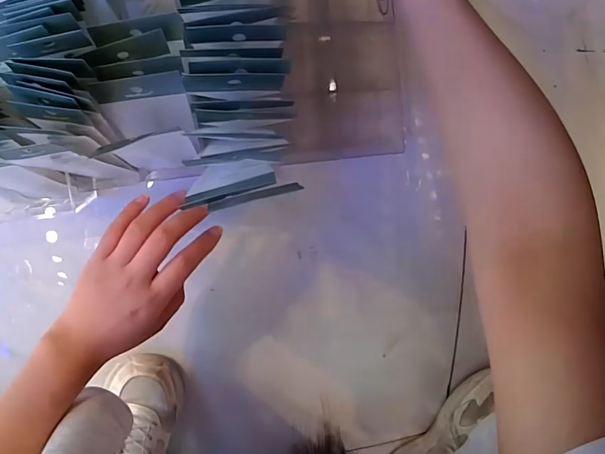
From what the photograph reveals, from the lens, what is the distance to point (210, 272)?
0.463 meters

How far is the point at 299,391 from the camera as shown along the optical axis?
0.527 metres

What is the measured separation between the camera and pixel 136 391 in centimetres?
44.9

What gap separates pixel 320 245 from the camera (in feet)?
1.562

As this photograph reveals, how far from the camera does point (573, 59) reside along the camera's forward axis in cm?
46.0

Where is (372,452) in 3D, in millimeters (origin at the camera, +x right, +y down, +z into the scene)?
(118, 349, 594)

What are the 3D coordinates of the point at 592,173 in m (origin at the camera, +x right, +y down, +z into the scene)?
(0.434, -0.074, 0.523)

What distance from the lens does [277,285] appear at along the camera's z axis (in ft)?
1.573

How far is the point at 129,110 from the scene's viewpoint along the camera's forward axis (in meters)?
0.289

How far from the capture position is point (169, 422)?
1.497 feet

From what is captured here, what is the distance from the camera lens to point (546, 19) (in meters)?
0.441
